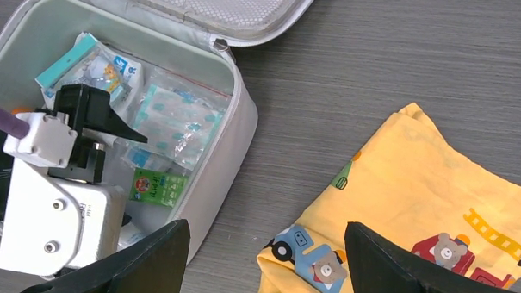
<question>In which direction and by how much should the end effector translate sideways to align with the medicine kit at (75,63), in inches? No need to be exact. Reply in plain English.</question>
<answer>Taken left-right from the claw, the medicine kit at (75,63) is located 8 in left.</answer>
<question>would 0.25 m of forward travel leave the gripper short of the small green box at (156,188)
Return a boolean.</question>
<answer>false</answer>
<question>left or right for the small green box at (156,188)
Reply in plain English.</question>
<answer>In the photo, the small green box at (156,188) is found to the left of the gripper.</answer>
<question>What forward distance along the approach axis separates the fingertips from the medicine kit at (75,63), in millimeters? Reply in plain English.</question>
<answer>Only counting the approach direction, the medicine kit at (75,63) is forward of the fingertip plane by 261 mm.</answer>
